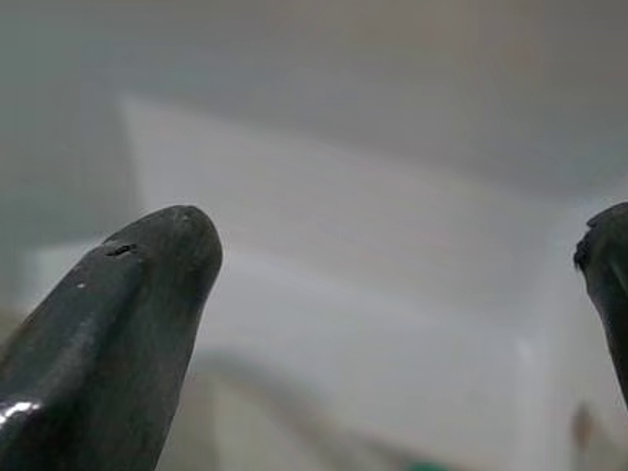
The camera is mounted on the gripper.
<question>How much distance separates the camera from the spot at (33, 334)?</question>
<answer>roughly 6.6 centimetres</answer>
<question>How much distance separates the camera from the spot at (433, 346)?</question>
<answer>roughly 24.2 centimetres</answer>
<question>How much distance separates the camera from the spot at (85, 262)?</question>
<answer>roughly 7.8 centimetres</answer>
